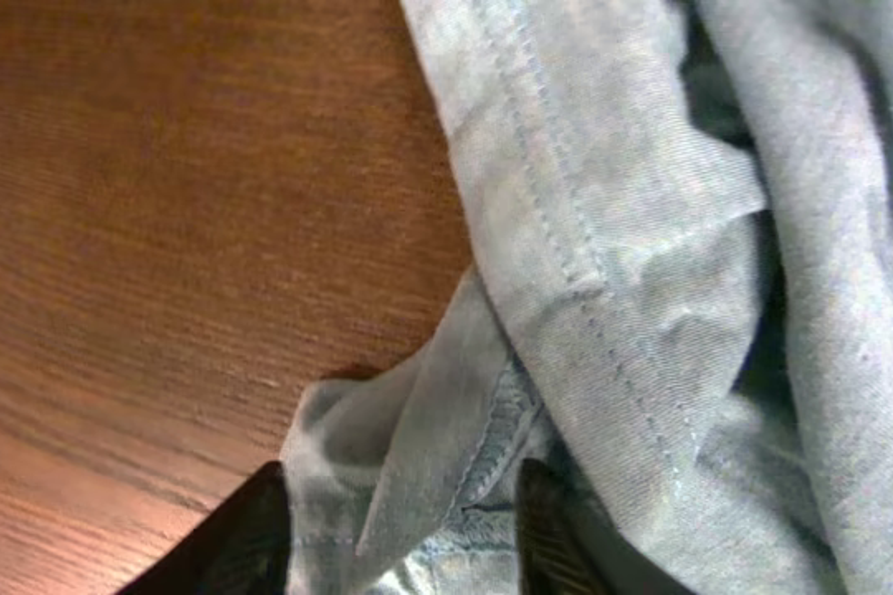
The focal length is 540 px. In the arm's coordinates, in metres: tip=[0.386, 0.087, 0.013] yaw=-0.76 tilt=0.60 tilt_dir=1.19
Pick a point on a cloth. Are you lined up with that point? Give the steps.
Cloth: at (678, 349)
Spot straight below the gripper: (401, 488)
Offset right in the picture ≈ 0.047 m
Offset up in the picture ≈ 0.026 m
Picture right, in the arm's axes = (cos(yaw), sin(yaw)) = (cos(-0.76), sin(-0.76)) = (0.725, -0.689)
Picture up, in the arm's axes = (-sin(yaw), cos(yaw)) = (0.689, 0.725)
Move = offset right · picture right + offset up · picture up = 0.047 · (0.725, -0.689) + 0.026 · (0.689, 0.725) = (0.052, -0.014) m
Goal = tip + move = (0.386, 0.087) + (0.052, -0.014) = (0.438, 0.073) m
Distance to move = √(0.052² + (-0.014)²) = 0.054 m
Lined up (within 0.02 m)? 0.054 ≥ 0.02, so no
